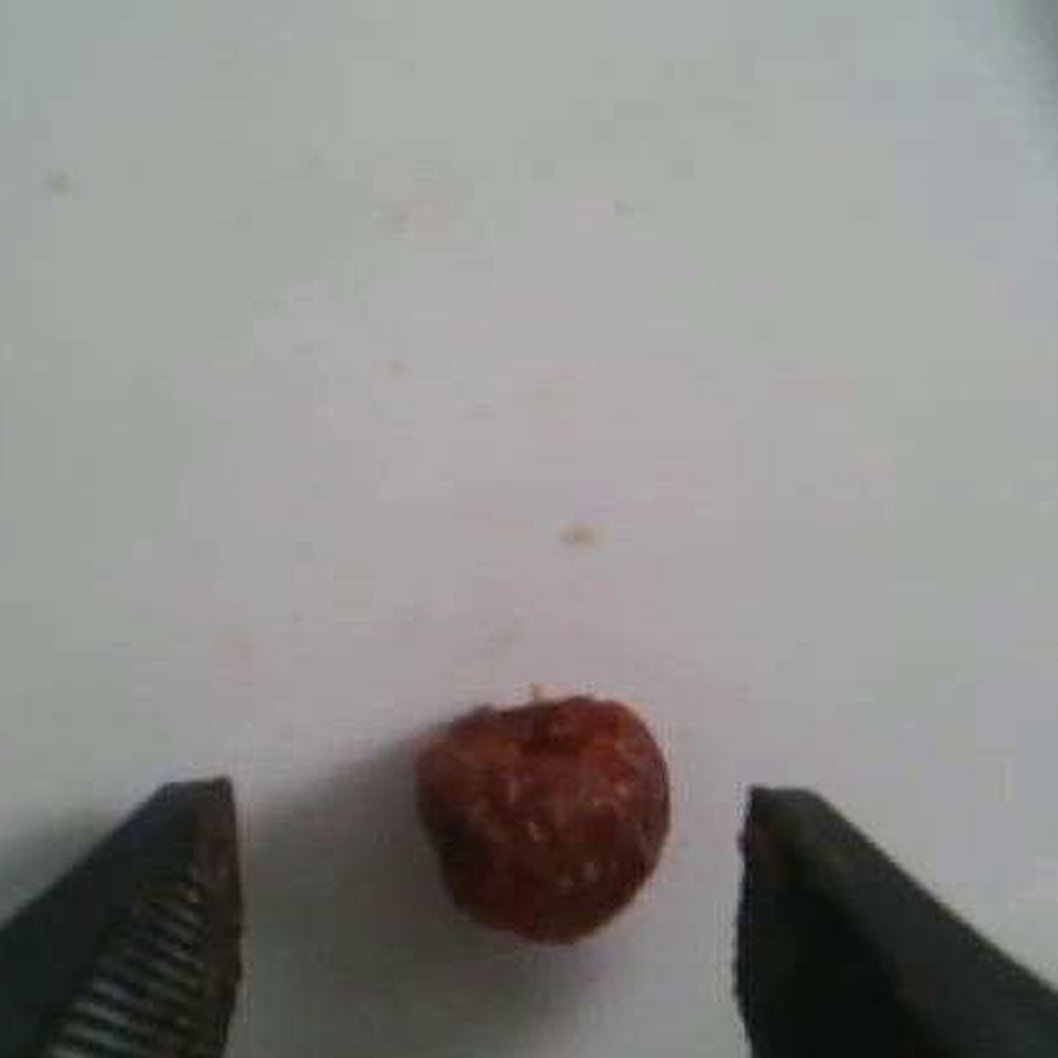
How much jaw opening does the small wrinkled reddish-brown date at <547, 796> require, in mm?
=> Edge to edge, the small wrinkled reddish-brown date at <547, 796> spans 24 millimeters.
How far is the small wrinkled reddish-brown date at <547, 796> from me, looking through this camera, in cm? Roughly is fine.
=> The small wrinkled reddish-brown date at <547, 796> sits 11 centimeters from the camera.
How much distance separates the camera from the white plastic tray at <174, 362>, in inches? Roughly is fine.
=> From the lens, the white plastic tray at <174, 362> is about 5 inches away.
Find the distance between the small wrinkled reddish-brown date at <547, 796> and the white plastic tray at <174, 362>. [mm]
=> distance from the small wrinkled reddish-brown date at <547, 796> to the white plastic tray at <174, 362> is roughly 57 millimeters
